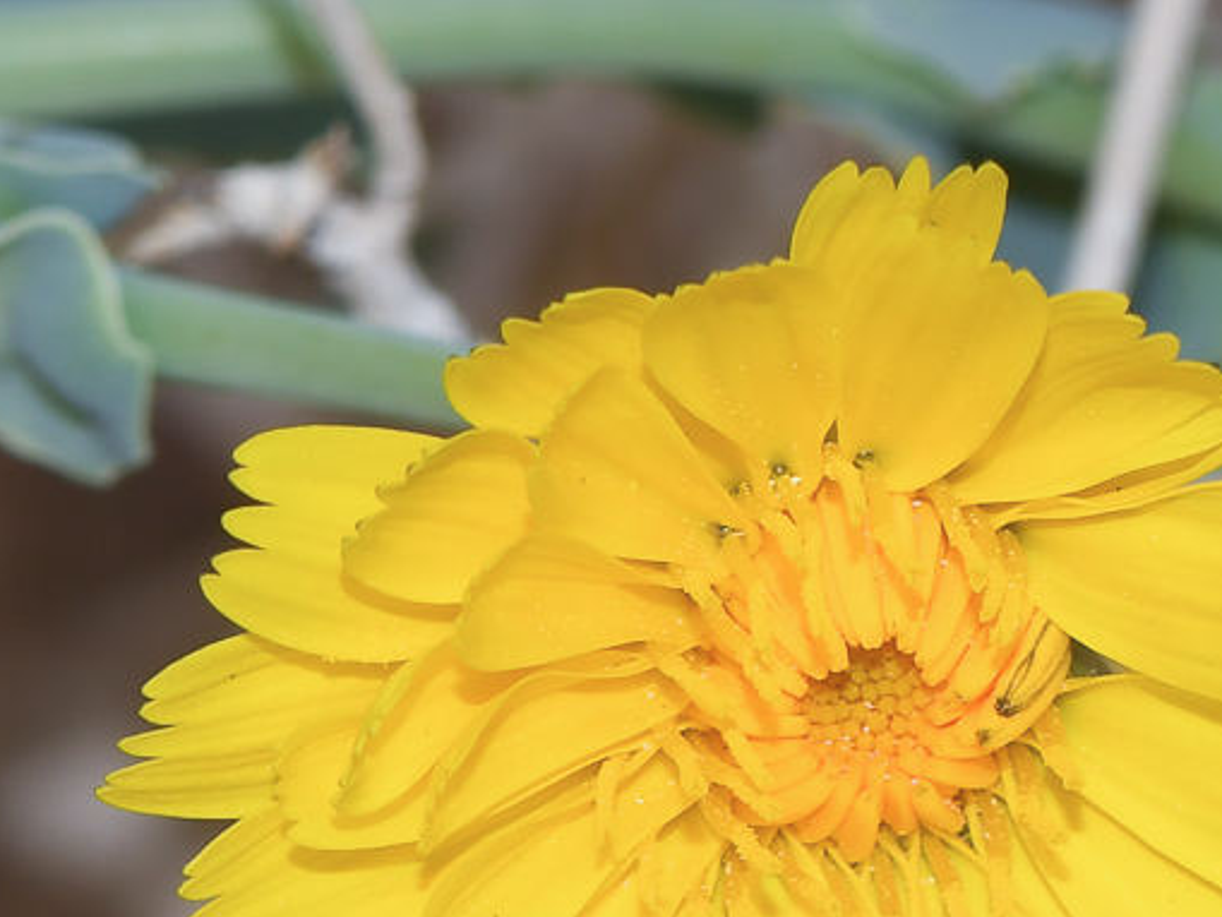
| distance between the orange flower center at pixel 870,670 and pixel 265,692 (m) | 0.02 |
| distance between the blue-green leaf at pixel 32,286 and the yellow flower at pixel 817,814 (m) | 0.03 |
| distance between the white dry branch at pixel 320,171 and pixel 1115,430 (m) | 0.03 |
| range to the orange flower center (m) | 0.11 |
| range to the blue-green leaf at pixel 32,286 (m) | 0.11 |
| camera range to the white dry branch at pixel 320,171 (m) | 0.12 |
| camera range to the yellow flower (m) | 0.11 |
